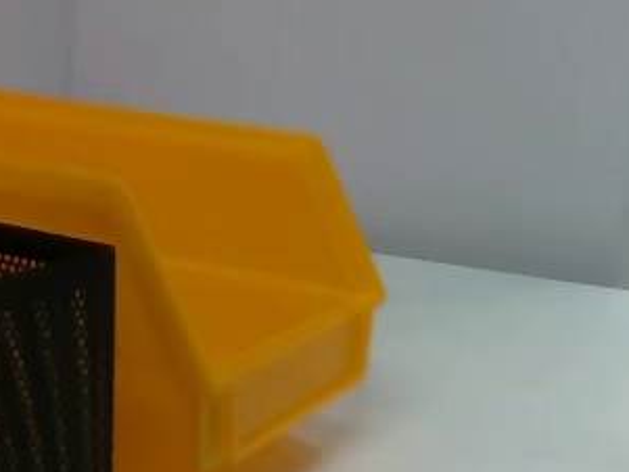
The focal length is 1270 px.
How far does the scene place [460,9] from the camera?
2.746 ft

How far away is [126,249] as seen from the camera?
393mm

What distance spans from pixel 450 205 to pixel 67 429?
54.6 cm

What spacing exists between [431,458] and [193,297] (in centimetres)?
11.9

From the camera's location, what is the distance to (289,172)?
0.510 meters

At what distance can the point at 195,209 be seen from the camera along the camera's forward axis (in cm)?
53.0

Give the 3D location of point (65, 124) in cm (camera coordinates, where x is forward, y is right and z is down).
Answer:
(55.1, -10.5, -4.7)

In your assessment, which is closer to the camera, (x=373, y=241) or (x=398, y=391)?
(x=398, y=391)

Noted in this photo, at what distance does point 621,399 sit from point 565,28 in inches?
12.65

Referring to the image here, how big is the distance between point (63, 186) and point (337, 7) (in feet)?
1.596

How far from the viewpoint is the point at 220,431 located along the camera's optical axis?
0.405 meters

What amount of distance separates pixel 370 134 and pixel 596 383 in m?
0.314

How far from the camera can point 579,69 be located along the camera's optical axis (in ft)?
2.709

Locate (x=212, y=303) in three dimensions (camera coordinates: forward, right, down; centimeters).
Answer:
(52.7, -4.2, 2.8)

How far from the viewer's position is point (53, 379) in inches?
13.19

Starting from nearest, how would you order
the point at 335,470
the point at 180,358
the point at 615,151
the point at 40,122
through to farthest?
the point at 180,358
the point at 335,470
the point at 40,122
the point at 615,151

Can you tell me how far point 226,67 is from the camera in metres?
0.884

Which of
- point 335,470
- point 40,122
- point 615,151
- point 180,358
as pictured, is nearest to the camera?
point 180,358

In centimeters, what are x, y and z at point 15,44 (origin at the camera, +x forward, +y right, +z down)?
(82.9, -18.8, -12.0)

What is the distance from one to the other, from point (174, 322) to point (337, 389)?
11.0 cm

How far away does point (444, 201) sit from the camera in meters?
0.863

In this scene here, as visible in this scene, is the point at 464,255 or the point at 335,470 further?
the point at 464,255
